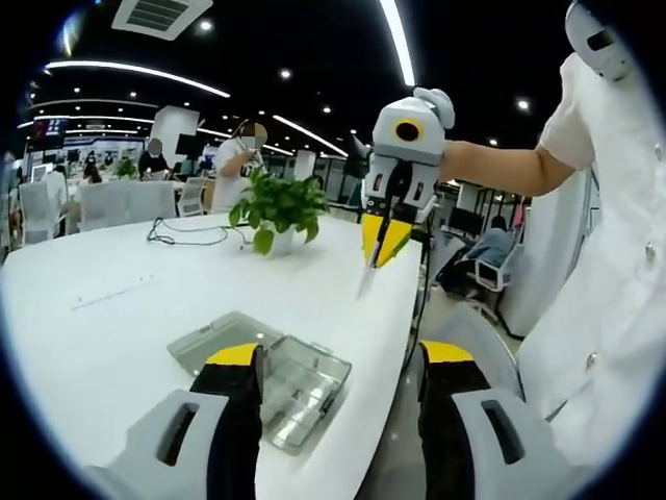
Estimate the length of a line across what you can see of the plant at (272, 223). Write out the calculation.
Physical size: about 26.9 cm
Opposite edges: (258, 252), (295, 181)
Size in the image = sqrt((295 - 258)^2 + (252 - 181)^2) = 80 px
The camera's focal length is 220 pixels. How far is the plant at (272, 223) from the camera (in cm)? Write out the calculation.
Depth = focal length * physical size / size in the image = 220 * 26.9 / 80 = 74.0 cm
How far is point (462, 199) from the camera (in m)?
4.719
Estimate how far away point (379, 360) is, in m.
0.369
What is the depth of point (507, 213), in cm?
331.1
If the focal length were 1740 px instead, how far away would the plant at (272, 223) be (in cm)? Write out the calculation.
Depth = focal length * physical size / size in the image = 1740 * 26.9 / 80 = 585.1 cm
